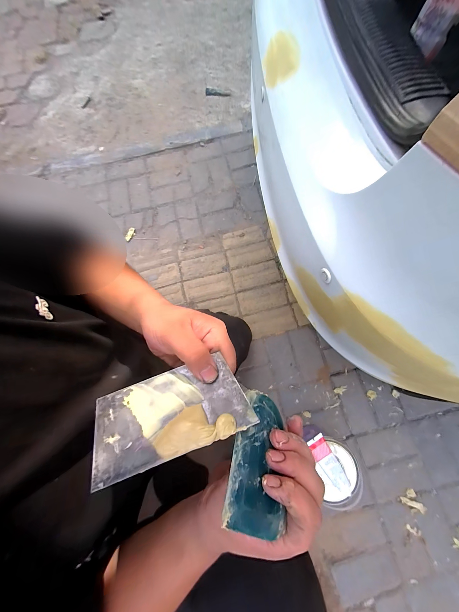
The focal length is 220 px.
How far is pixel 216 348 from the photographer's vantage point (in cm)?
22.8

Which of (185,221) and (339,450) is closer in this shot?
(339,450)

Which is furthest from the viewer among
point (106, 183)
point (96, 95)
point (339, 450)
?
point (96, 95)

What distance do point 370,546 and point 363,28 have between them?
4.006ft

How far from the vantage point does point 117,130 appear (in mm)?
1247

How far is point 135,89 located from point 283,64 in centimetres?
142.5

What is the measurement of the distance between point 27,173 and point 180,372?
1.58 m

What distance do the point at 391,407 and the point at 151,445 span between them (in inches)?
35.19

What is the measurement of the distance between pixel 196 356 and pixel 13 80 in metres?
2.24

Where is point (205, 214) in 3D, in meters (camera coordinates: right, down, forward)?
(-0.111, -0.426, 1.046)

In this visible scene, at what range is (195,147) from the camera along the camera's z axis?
1.18 metres

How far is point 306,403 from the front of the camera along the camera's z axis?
0.81 meters

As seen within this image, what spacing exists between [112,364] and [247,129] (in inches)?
52.34

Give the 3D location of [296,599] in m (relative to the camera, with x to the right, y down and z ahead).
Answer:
(0.083, 0.366, 0.280)

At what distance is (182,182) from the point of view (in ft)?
3.63

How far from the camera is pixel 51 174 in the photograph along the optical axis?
3.777ft

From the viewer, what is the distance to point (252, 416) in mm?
189

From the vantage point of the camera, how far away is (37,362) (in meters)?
0.21

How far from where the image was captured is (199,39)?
1500mm

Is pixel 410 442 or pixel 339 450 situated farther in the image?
pixel 410 442

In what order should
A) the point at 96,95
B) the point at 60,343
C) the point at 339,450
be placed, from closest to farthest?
1. the point at 60,343
2. the point at 339,450
3. the point at 96,95

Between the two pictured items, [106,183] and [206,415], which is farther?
[106,183]

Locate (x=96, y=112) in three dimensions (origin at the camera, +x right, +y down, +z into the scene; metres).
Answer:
(-0.755, -1.094, 1.268)
